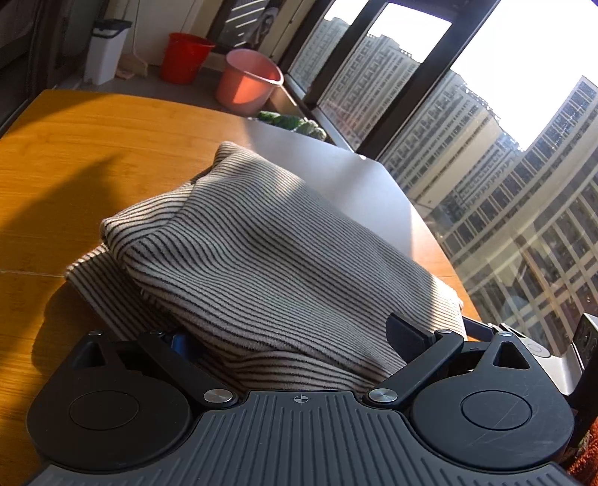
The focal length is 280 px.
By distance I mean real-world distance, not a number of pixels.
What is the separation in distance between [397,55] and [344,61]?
1.374 feet

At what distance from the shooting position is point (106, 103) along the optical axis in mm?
241

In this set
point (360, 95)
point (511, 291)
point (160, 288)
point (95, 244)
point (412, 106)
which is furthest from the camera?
point (360, 95)

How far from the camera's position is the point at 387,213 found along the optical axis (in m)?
0.391

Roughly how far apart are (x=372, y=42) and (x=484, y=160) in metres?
0.982

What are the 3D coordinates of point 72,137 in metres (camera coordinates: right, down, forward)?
(-0.219, -0.107, 0.187)

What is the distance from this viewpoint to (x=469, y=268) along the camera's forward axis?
87.8 centimetres

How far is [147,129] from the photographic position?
24.9cm

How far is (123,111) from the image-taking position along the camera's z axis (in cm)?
24.7

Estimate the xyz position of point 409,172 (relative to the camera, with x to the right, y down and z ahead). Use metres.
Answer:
(0.471, -0.323, 1.094)

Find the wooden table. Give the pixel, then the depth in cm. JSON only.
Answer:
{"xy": [75, 149], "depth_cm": 18.1}

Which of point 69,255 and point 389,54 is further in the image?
point 389,54

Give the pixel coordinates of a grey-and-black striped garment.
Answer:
(284, 255)

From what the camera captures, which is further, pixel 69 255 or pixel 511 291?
pixel 511 291

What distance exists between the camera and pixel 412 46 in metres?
1.009

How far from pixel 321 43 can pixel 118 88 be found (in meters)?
1.428

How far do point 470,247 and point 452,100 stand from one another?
1.956 feet

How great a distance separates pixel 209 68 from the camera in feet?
5.961

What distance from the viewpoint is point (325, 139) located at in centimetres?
142.9
